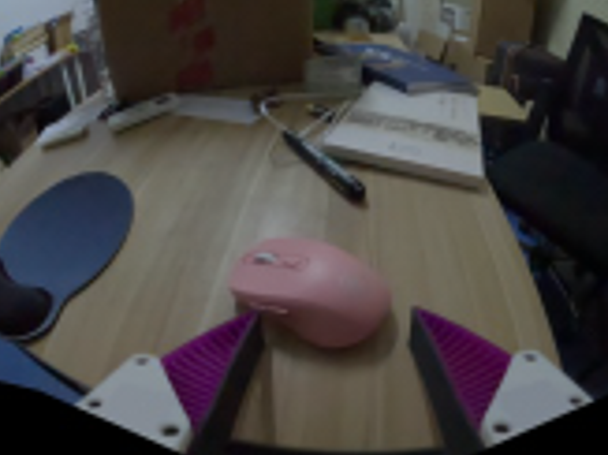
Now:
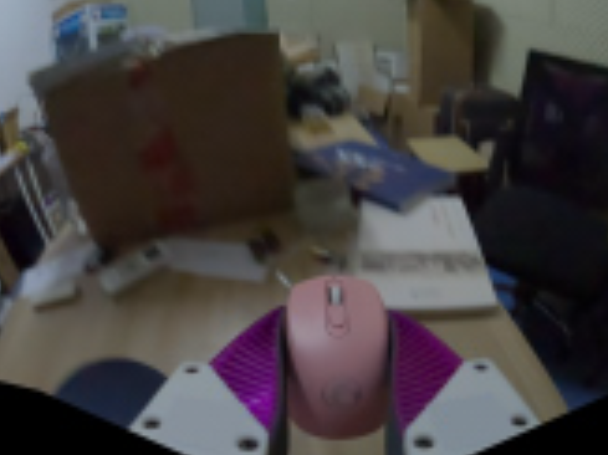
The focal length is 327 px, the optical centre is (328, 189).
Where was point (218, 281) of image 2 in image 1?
[211, 122]
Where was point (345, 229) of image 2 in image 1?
[346, 97]
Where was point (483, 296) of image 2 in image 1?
[469, 168]
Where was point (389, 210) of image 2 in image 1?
[397, 90]
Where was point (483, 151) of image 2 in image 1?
[526, 105]
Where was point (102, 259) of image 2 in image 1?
[117, 108]
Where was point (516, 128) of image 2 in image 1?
[559, 87]
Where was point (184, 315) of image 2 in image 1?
[169, 143]
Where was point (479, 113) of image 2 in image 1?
[528, 69]
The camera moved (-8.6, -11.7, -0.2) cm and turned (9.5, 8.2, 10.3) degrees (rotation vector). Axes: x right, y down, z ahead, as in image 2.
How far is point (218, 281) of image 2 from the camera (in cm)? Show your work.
In image 1: (211, 122)
Lens distortion: too large to triangulate
Estimated depth ≈ 42.7 cm
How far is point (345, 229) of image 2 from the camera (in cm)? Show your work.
In image 1: (346, 97)
Lens distortion: small
Corrected for the turn = (346, 97) rotated by (-9.5, -8.2, -10.3) degrees = (288, 155)
Shift in y = 155 − 229 = -74 px
Pixels from centre = 155 − 189 = -34 px
Depth = (focal length × move down − pixels from centre × move ahead) / shift = (327 × (-11.7) − (-34) × (-0.2)) / (-74) = (-3825.9 − 6.8) / (-74) = -3832.7 / (-74) = 51.8 cm
